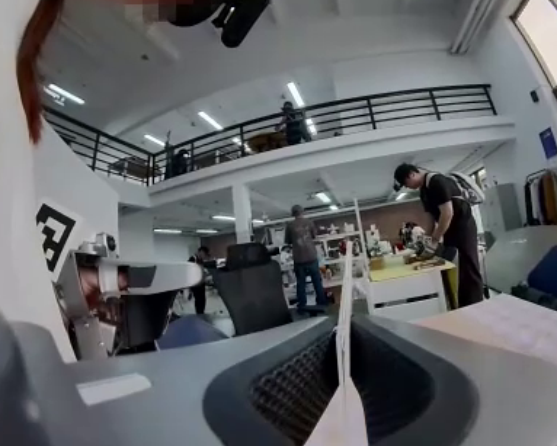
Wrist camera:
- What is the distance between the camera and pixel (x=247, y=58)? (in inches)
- ~178.7 in
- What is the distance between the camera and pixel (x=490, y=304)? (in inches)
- ~19.6 in
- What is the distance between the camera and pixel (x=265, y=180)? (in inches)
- ~165.0 in
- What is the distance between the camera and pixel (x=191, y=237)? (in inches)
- ~319.8 in
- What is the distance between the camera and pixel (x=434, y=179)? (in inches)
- ~61.1 in
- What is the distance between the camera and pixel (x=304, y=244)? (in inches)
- ~127.7 in
